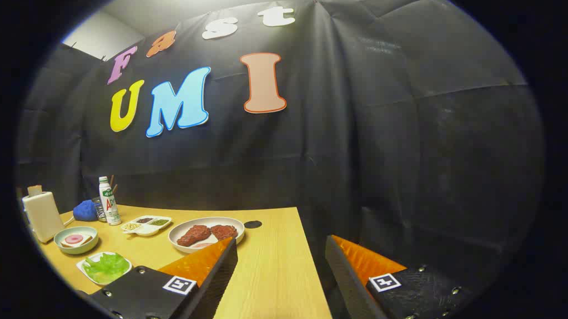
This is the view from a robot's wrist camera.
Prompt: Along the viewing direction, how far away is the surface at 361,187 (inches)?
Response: 26.1 inches

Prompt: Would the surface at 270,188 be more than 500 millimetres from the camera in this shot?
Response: Yes

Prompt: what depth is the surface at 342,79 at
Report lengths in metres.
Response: 0.596 metres

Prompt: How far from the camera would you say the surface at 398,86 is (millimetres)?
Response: 523 millimetres

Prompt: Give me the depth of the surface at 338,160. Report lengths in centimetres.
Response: 63.6 centimetres

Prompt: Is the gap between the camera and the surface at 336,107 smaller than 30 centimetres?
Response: No

